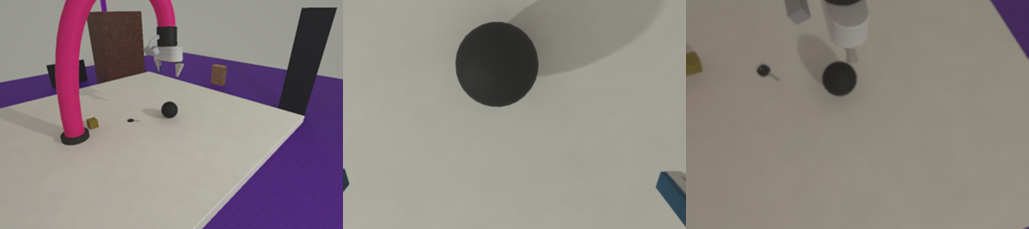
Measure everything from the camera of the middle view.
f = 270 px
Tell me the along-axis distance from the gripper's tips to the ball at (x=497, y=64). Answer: 4.3 inches.
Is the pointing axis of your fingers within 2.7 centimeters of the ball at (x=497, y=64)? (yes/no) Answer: Yes.
